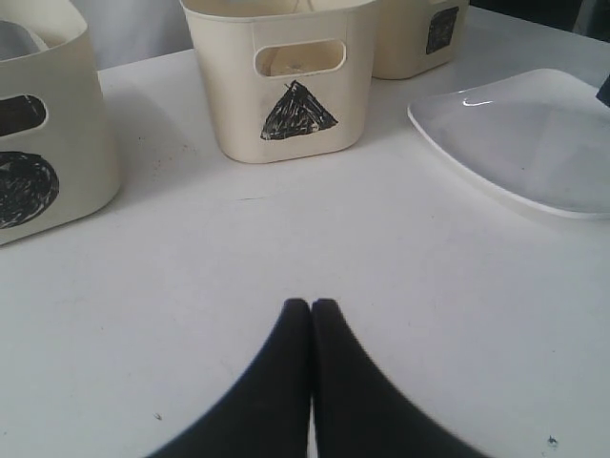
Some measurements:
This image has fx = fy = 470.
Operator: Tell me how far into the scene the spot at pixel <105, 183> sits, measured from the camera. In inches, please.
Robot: around 15.8 inches
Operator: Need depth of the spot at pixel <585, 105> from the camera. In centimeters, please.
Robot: around 54.5 centimeters
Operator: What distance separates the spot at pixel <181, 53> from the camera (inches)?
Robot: around 29.3 inches
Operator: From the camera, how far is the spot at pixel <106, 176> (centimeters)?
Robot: around 40.0 centimeters
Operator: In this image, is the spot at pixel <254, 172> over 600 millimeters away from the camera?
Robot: no
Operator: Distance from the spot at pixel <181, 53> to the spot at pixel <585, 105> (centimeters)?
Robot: around 56.7 centimeters
